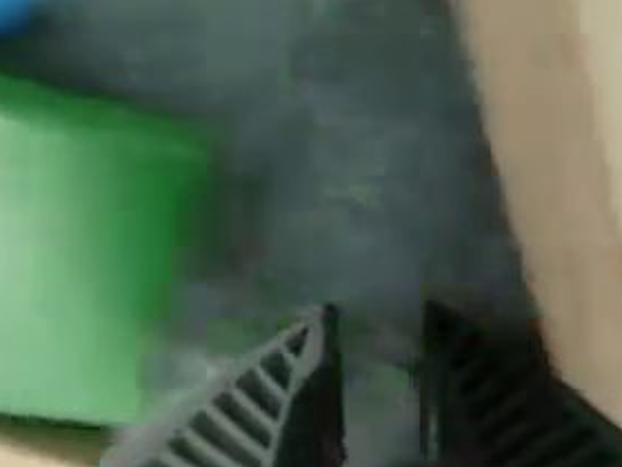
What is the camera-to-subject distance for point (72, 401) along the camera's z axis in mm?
126

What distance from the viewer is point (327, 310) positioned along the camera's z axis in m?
0.122

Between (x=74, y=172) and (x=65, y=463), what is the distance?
1.54 inches

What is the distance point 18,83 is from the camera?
115mm

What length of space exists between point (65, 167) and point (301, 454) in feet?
0.130

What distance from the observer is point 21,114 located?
110mm

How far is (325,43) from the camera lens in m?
0.112

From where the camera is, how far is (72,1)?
0.114m

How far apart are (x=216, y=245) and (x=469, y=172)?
3.1 cm

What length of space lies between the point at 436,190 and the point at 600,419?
3.2 centimetres

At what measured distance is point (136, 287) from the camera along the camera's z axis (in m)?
0.119

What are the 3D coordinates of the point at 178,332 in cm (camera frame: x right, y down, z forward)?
(-1.6, 1.2, 12.5)

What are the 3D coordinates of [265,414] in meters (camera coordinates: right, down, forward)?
(-0.005, 0.020, 0.111)

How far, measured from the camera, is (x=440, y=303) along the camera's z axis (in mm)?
120

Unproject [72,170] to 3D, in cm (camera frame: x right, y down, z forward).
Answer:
(-2.5, -0.7, 11.2)

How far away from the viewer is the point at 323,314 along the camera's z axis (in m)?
0.121

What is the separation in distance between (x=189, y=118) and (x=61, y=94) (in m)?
0.014

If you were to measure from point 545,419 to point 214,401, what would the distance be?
35mm
